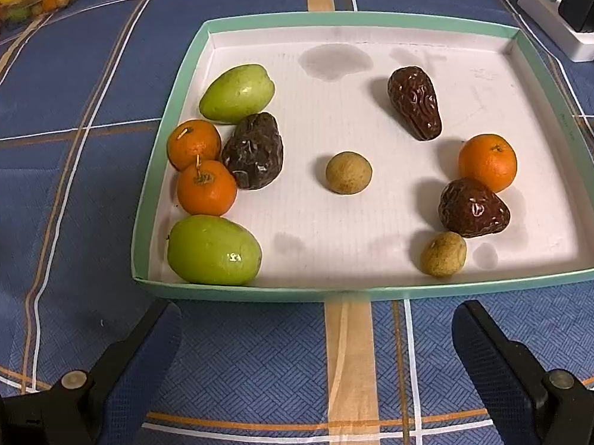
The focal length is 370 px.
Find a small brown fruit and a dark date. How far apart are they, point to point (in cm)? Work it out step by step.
Small brown fruit: pixel (347, 171), depth ~ 21.0 cm
Dark date: pixel (254, 150), depth ~ 20.7 cm
Difference across the image ~ 5.5 cm
Depth difference = 21.0 - 20.7 = 0.3 cm
Straight-line distance = sqrt(difference across the image**2 + depth difference**2) = sqrt(5.5**2 + 0.3**2) = 5.5 cm
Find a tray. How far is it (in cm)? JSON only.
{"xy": [522, 105], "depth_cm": 26.2}
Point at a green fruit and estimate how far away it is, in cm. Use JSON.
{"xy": [213, 250], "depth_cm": 17.5}
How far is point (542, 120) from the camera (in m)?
0.254
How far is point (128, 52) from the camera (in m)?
0.312
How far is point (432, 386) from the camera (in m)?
0.168
